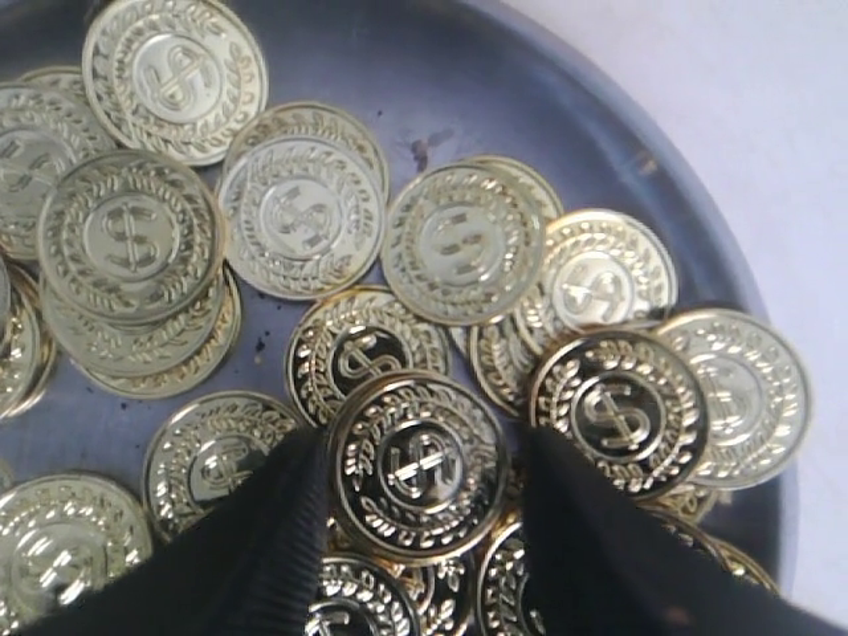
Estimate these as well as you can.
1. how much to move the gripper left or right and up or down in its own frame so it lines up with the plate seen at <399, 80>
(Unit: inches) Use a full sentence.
It's 0.2 in to the left and 2.6 in up in the gripper's frame.
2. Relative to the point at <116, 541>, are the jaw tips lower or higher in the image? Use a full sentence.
The jaw tips are higher in the image.
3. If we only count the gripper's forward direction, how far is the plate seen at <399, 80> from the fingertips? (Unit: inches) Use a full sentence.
For the fingertips to be even with the plate seen at <399, 80>, the arm must advance 1.8 in.
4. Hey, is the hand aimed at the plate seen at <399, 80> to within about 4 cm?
no
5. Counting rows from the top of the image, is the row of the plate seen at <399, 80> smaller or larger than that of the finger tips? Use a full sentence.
The row number is smaller for the plate seen at <399, 80>.
